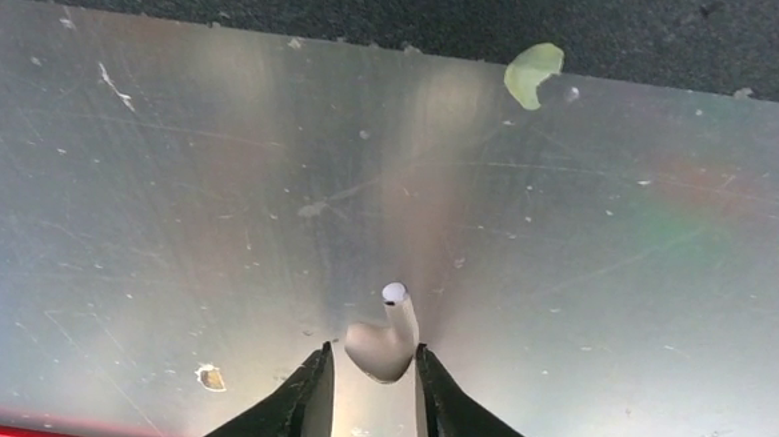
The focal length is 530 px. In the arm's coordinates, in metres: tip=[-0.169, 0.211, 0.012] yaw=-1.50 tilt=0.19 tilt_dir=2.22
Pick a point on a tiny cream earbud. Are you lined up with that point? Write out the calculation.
Tiny cream earbud: at (382, 351)
Going straight down, the gripper lands at: (374, 359)
Gap right in the image ≈ 0.003 m
Gap up in the image ≈ 0.011 m
Image right, in the arm's axes = (cos(yaw), sin(yaw)) = (cos(-1.50), sin(-1.50)) = (0.071, -0.997)
Image up, in the arm's axes = (-sin(yaw), cos(yaw)) = (0.997, 0.071)
Move = gap right · image right + gap up · image up = 0.003 · (0.071, -0.997) + 0.011 · (0.997, 0.071) = (0.011, -0.002) m
New position = tip + move = (-0.169, 0.211) + (0.011, -0.002) = (-0.158, 0.209) m
Distance to move = √(0.011² + (-0.002)²) = 0.011 m
Lined up (within 0.02 m)? 0.011 < 0.02, so yes
